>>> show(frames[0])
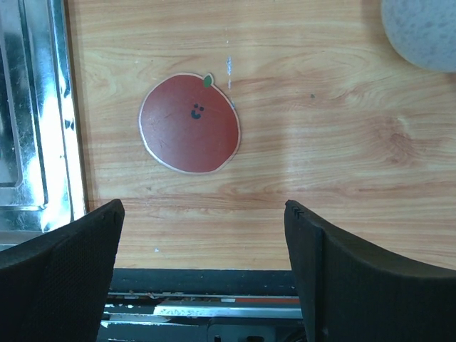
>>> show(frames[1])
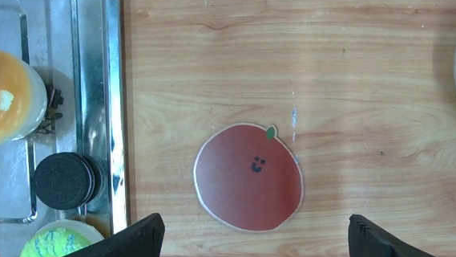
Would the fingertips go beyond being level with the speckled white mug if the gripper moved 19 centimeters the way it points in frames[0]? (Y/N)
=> Y
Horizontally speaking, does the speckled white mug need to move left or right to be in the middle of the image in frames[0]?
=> left
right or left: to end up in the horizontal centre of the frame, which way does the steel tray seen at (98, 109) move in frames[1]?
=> right
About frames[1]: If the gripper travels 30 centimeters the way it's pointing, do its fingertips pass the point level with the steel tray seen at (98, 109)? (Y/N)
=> Y
